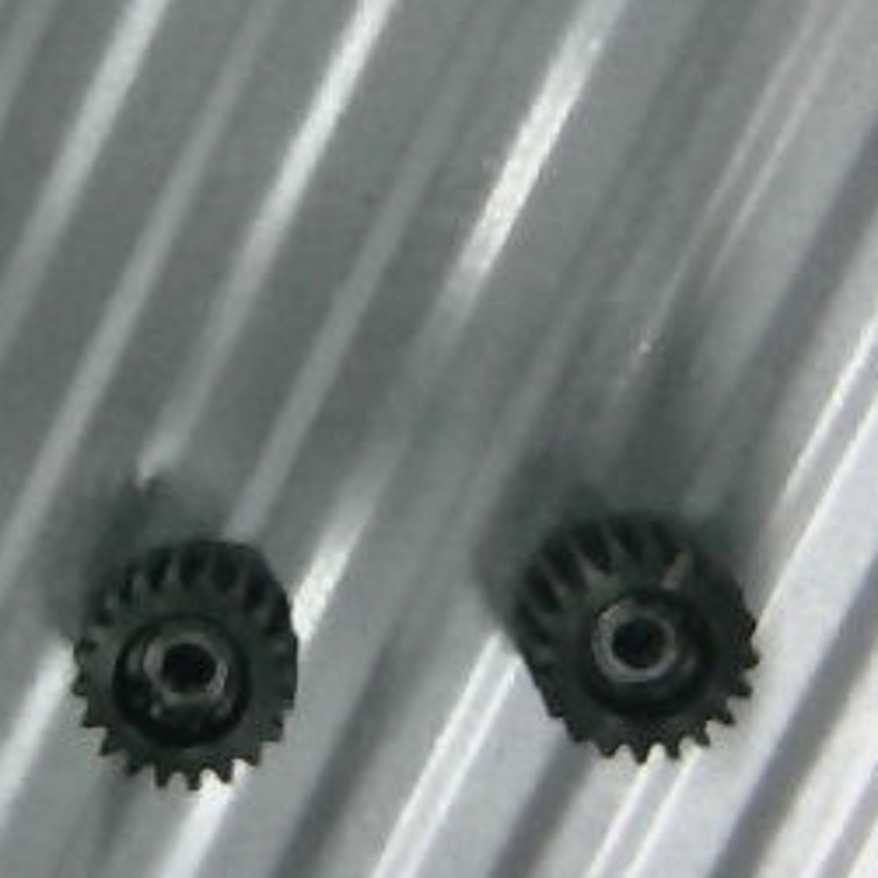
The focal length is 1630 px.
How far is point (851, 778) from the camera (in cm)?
16.5
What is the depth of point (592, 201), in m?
0.16
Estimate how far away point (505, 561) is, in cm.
16.4
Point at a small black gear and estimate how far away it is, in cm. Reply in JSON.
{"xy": [190, 652], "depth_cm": 15.7}
